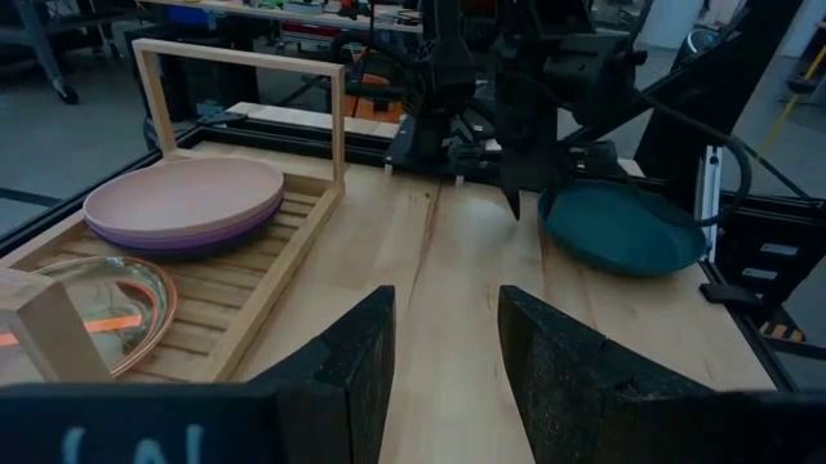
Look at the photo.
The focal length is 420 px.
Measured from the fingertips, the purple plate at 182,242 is 0.365m away.
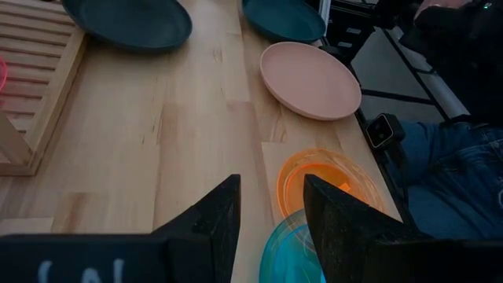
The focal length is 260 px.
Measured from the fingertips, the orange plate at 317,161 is 0.287m away.
